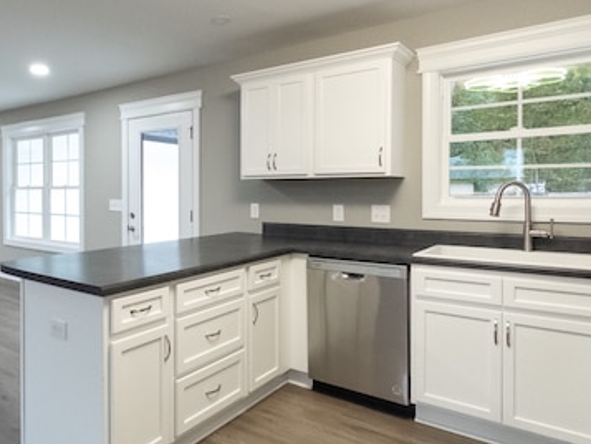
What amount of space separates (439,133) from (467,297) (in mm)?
1214

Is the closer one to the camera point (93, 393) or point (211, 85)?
point (93, 393)

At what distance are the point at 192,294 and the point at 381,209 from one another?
175 cm

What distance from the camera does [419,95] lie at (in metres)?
3.50

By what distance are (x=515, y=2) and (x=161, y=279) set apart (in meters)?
2.62

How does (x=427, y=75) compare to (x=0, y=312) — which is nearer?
(x=427, y=75)

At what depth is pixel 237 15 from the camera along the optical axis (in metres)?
3.42

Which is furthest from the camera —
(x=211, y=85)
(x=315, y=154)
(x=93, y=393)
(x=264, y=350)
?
(x=211, y=85)

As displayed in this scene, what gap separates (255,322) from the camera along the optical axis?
2868mm

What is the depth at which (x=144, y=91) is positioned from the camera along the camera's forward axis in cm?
496

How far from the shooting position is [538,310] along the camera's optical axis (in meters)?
2.51

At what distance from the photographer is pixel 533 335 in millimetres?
2509

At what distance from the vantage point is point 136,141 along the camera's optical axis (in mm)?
5017

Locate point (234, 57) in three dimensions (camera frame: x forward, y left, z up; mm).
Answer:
(4315, 533, 1340)

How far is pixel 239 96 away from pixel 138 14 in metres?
1.21

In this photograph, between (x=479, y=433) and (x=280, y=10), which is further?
(x=280, y=10)

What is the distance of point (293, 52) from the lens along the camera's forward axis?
4090mm

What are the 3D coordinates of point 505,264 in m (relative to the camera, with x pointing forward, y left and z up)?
(2.59, -0.96, -0.21)

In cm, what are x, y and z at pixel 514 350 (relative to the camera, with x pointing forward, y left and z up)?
(255, -100, -62)

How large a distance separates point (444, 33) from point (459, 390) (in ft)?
7.08

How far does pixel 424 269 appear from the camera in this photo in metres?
2.78

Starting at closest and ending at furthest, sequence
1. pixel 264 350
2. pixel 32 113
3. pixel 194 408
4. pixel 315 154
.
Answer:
pixel 194 408 < pixel 264 350 < pixel 315 154 < pixel 32 113

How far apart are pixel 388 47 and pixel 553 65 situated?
0.90 m
